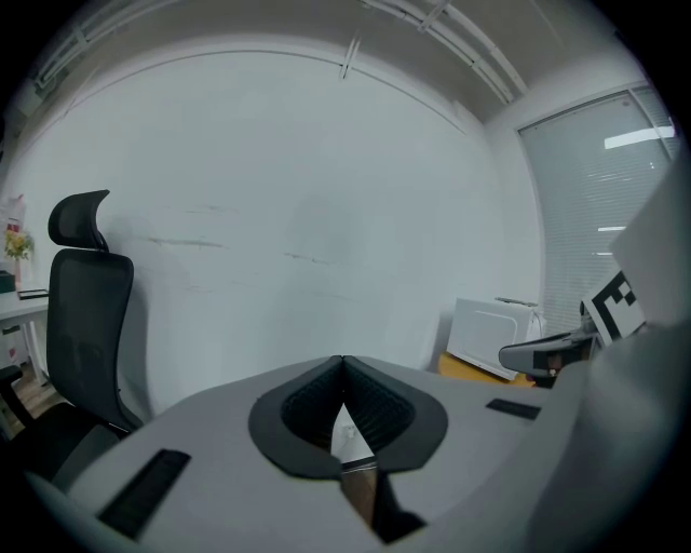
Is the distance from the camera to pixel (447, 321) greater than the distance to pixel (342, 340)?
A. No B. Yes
B. Yes
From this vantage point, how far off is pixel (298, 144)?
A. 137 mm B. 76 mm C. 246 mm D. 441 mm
D. 441 mm
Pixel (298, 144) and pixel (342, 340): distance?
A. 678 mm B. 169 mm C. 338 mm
A. 678 mm
